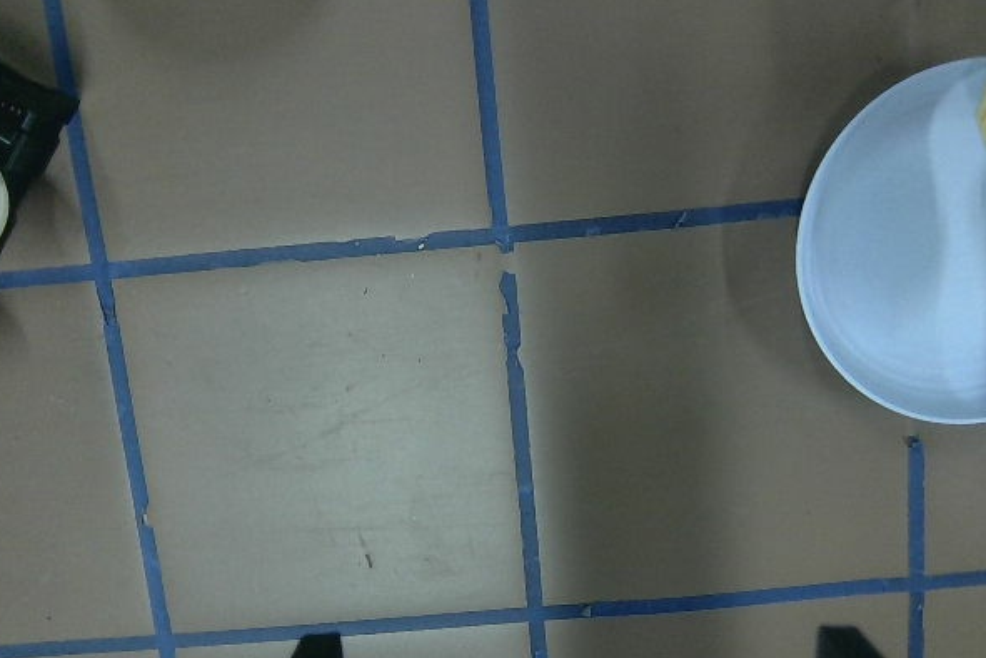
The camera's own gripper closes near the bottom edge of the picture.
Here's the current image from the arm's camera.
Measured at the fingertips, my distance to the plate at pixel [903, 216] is 0.384m.
